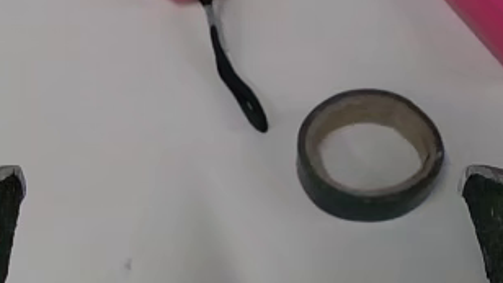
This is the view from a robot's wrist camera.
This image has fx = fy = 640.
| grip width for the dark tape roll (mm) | 41 |
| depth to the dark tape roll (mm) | 197 |
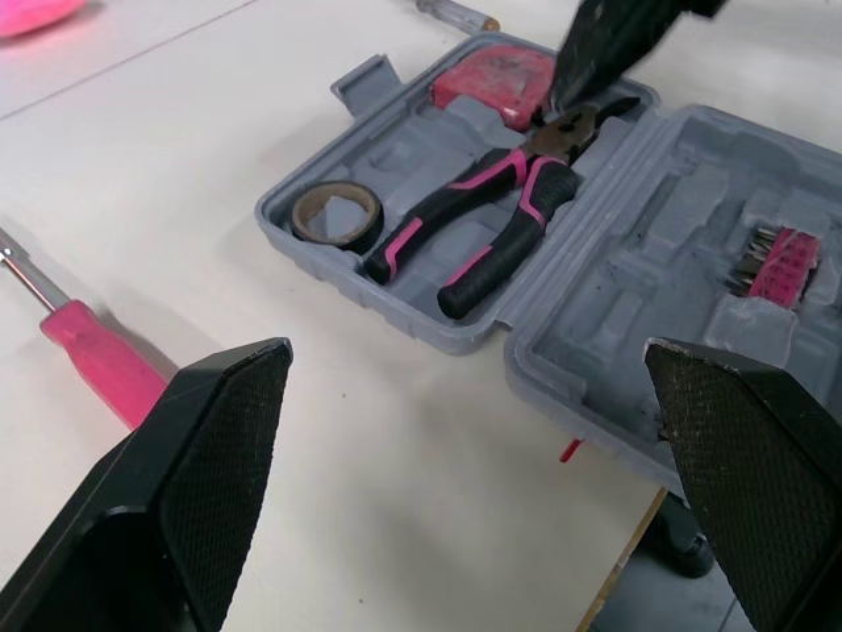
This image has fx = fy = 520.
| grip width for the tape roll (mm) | 42 |
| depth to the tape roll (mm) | 228 |
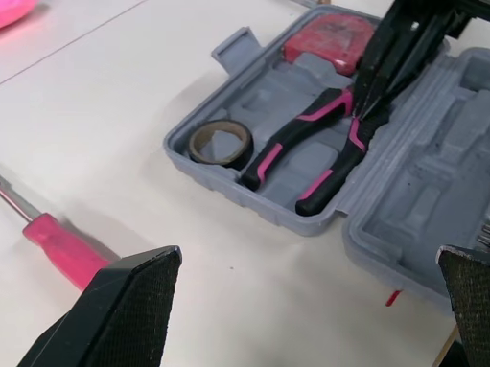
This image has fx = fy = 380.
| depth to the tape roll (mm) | 249 |
